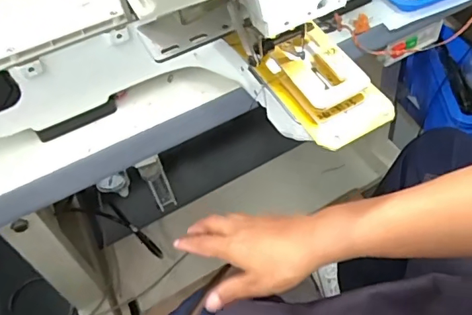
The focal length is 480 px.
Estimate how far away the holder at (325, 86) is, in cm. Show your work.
Edge pixels: (284, 41), (364, 135)
Real size ≈ 9.8 cm
Apparent size = √((364 − 284)² + (135 − 41)²) = 123 px
Distance from the camera = focal length × real size ÷ apparent size = 480 × 9.8 ÷ 123 = 38.2 cm
